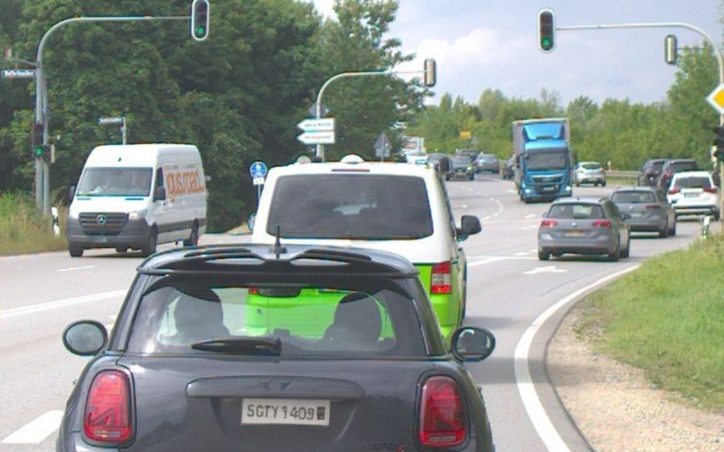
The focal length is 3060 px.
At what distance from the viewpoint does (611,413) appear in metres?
24.0

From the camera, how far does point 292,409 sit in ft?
36.7

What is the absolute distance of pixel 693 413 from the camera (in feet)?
78.4

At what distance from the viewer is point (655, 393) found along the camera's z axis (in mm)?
26018

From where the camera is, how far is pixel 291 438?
11.3 metres

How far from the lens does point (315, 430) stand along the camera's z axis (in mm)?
11252

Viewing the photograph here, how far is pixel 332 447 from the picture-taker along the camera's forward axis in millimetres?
11239

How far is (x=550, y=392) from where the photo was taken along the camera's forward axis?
83.0 ft
